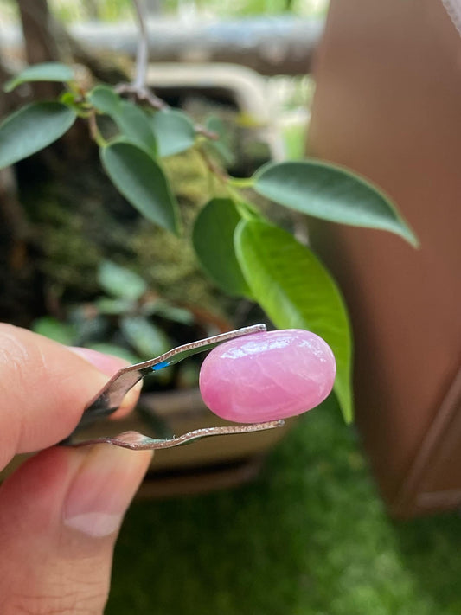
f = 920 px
Query: In terms of distance to the camera, which is greater: the green leaf at pixel (297, 292) or the polished pink stone? Return JSON.
Result: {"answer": "green leaf"}
Query: Would you mind estimating how wide the polished pink stone is in inches? Return JSON.
Result: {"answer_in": 0.5}
Query: length the green leaf at pixel (297, 292) please
Give it in inches. Return JSON.
Result: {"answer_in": 1.7}
Query: What's the camera's distance to the metal tweezers in inches? Return JSON.
Result: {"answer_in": 5.4}
Query: Measure longest side of the polished pink stone. Give it in inches. Return JSON.
Result: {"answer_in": 0.7}
